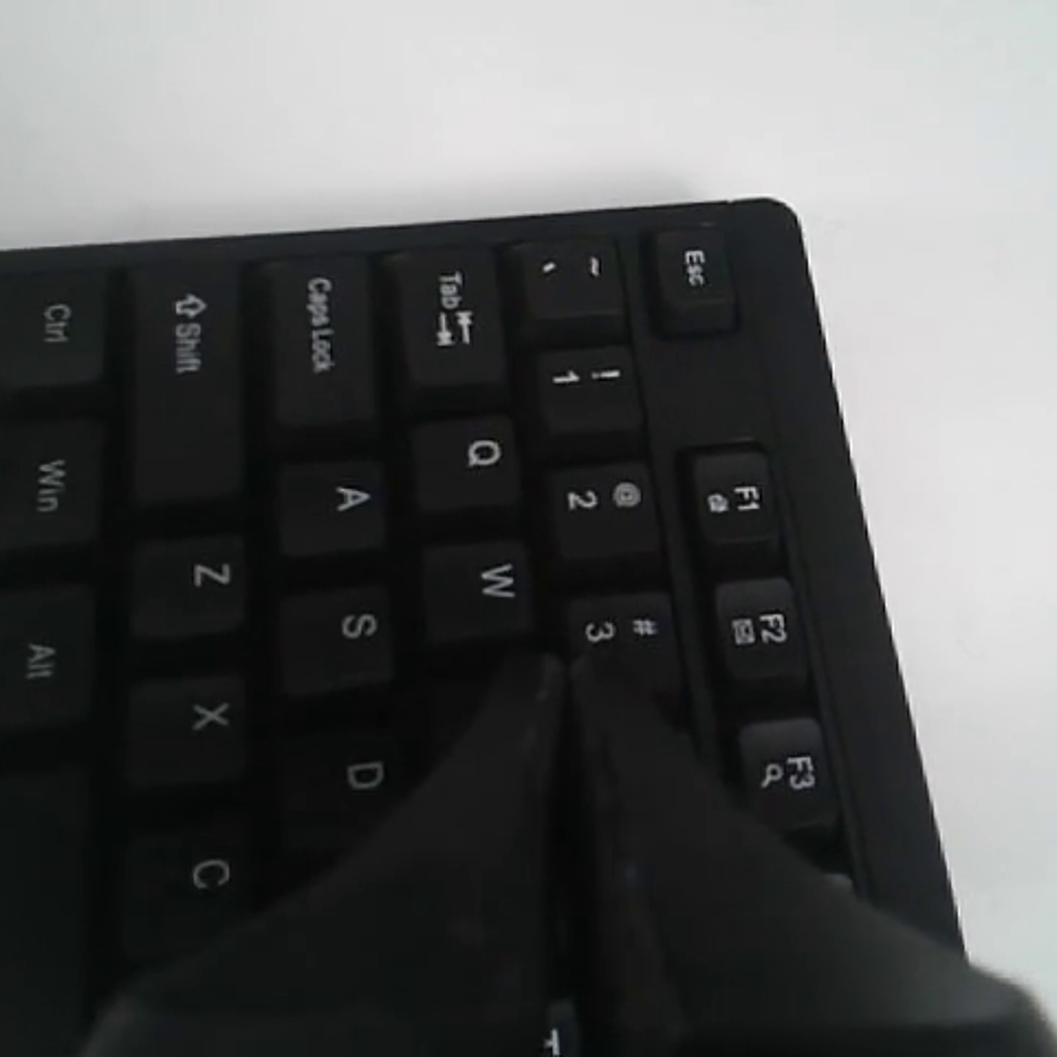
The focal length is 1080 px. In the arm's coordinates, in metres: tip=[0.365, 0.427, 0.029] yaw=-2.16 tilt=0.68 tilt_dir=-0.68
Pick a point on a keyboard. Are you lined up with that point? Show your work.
Keyboard: at (223, 507)
Going straight down, the gripper lands at: (535, 804)
Error right in the picture ≈ -0.046 m
Error up in the picture ≈ 0.038 m
Picture right, in the arm's axes = (cos(yaw), sin(yaw)) = (cos(-2.16), sin(-2.16)) = (-0.556, -0.831)
Picture up, in the arm's axes = (-sin(yaw), cos(yaw)) = (0.831, -0.556)
Move = error right * picture right + error up * picture up = -0.046 * (-0.556, -0.831) + 0.038 * (0.831, -0.556) = (0.057, 0.017) m
New position = tip + move = (0.365, 0.427) + (0.057, 0.017) = (0.422, 0.444) m
Distance to move = sqrt(0.057^2 + 0.017^2) = 0.059 m
Lined up (within 0.02 m)? 0.059 >= 0.02, so no
